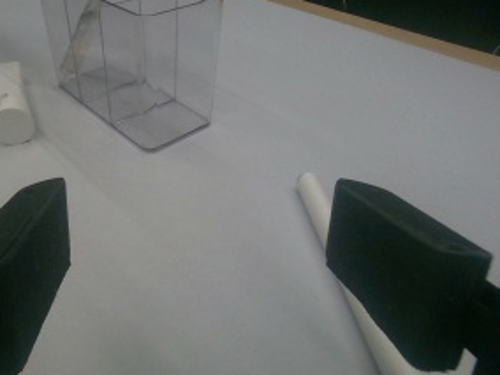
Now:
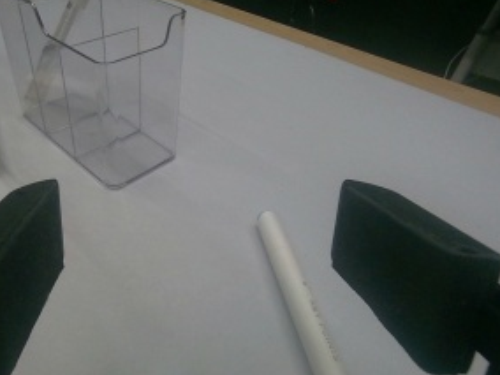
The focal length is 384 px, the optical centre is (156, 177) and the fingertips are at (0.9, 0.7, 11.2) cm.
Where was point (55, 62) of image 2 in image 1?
[93, 29]
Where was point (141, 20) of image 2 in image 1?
out of view
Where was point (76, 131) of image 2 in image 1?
[112, 99]
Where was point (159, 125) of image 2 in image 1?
[194, 95]
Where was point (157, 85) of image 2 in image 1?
[193, 59]
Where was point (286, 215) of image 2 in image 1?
[325, 179]
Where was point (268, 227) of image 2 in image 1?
[309, 188]
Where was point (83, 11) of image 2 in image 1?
out of view
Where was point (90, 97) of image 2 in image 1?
[127, 70]
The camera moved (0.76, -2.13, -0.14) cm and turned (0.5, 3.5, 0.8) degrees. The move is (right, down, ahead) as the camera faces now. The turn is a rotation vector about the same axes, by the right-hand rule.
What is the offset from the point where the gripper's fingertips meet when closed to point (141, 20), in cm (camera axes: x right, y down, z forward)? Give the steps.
Match in image 1: out of view, so can't triangulate
Depth by eye ≈ 24.1 cm
Right of the camera = (x − centre x) × depth ÷ focal length = (141 − 156) × 24.1 ÷ 384 = -0.9 cm
Down from the camera = (y − centre y) × depth ÷ focal length = (20 − 177) × 24.1 ÷ 384 = -9.9 cm
From the fingertips = (right, down, depth) − fingertips = (-0.9, -9.9, 24.1) − (0.9, 0.7, 11.2) = (-1.8, -10.6, 12.9) cm
Would the fingertips close on that exact spot? no
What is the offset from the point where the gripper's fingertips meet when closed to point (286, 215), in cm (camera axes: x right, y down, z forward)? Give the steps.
Match in image 1: (325, 179)
Lens distortion: small
Without the rotation = (325, 179) rotated by (-0.5, -3.5, -0.8) degrees = (298, 180)
Disparity in y = 180 − 215 = -35 px
Pixels from centre = 180 − 177 = 3 px
Depth = (focal length × move down − pixels from centre × move ahead) ÷ disparity = (384 × (-2.13) − 3 × (-0.14)) ÷ (-35) = (-817.92 − (-0.42)) ÷ (-35) = -817.5 ÷ (-35) = 23.4 cm
Right of the camera = (x − centre x) × depth ÷ focal length = (286 − 156) × 23.4 ÷ 384 = 7.9 cm
Down from the camera = (y − centre y) × depth ÷ focal length = (215 − 177) × 23.4 ÷ 384 = 2.3 cm
From the fingertips = (right, down, depth) − fingertips = (7.9, 2.3, 23.4) − (0.9, 0.7, 11.2) = (7.0, 1.6, 12.2) cm
Would the fingertips close on that exact spot? no
